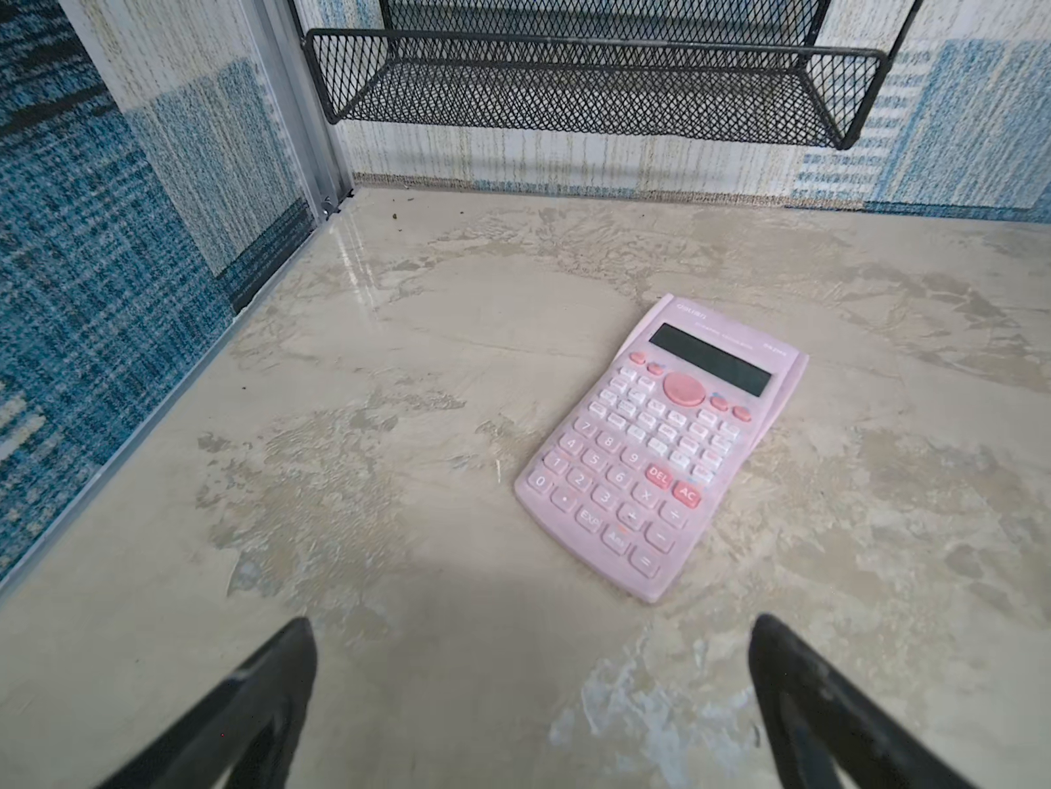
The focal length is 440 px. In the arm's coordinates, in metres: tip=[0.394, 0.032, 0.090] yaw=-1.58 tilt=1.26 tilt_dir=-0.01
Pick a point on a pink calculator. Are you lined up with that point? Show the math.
Pink calculator: at (623, 486)
Going straight down, the gripper lands at: (535, 710)
Error right in the image: about 0.038 m
Error up in the image: about 0.072 m
Image right, in the arm's axes = (cos(yaw), sin(yaw)) = (cos(-1.58), sin(-1.58)) = (-0.009, -1.000)
Image up, in the arm's axes = (-sin(yaw), cos(yaw)) = (1.000, -0.009)
Move = error right * image right + error up * image up = 0.038 * (-0.009, -1.000) + 0.072 * (1.000, -0.009) = (0.072, -0.039) m
New position = tip + move = (0.394, 0.032) + (0.072, -0.039) = (0.466, -0.007) m
Distance to move = sqrt(0.072^2 + (-0.039)^2) = 0.082 m
Lined up (within 0.02 m)? 0.082 >= 0.02, so no
